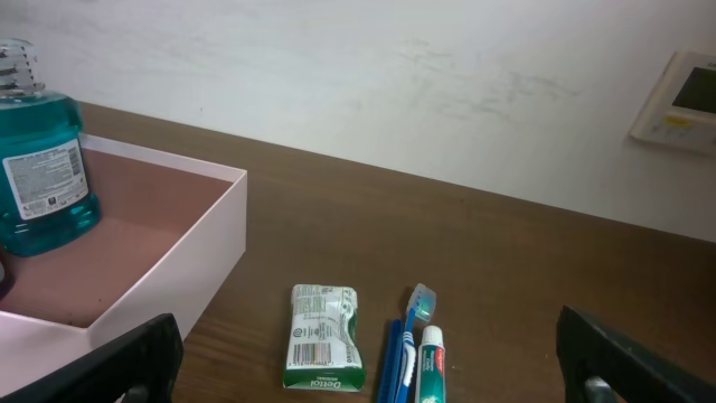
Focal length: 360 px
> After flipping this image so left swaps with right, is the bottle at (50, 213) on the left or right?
Right
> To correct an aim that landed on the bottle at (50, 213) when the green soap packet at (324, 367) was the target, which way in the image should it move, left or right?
Right
